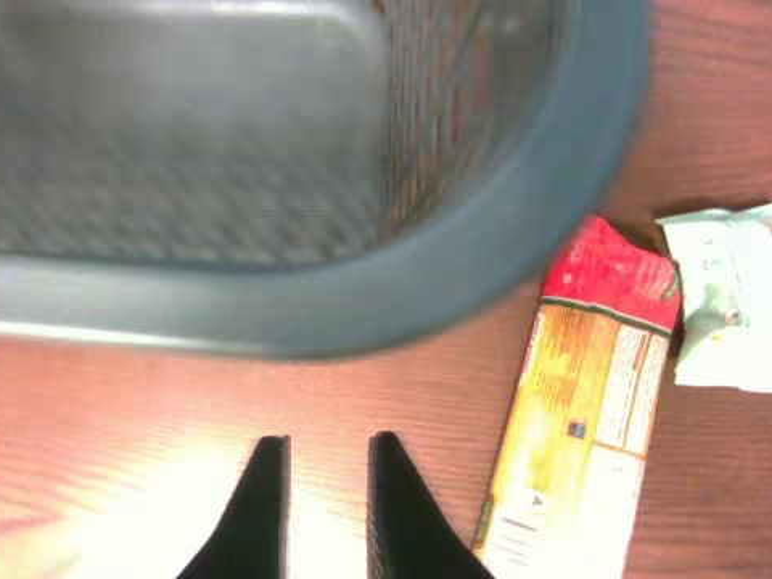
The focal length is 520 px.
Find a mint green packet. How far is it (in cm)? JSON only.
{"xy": [742, 351], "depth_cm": 31.8}
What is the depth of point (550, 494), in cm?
31.8
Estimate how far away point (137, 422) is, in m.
0.368
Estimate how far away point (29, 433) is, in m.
0.371
